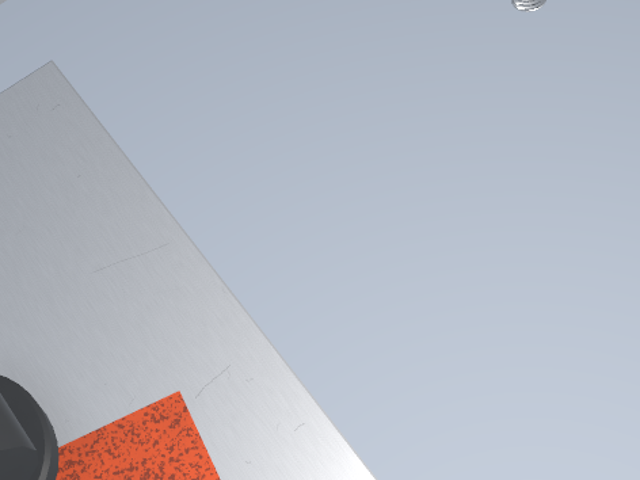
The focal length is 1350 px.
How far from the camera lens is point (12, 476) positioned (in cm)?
98.9

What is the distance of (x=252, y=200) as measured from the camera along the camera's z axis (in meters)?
2.137

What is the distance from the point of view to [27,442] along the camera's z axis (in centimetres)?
97.4

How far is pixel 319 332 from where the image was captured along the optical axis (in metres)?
2.038

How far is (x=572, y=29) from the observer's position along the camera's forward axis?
223.7 centimetres

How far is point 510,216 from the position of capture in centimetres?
210.3

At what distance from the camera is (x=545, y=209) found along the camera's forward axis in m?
2.104

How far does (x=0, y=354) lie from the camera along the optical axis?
1.121 metres
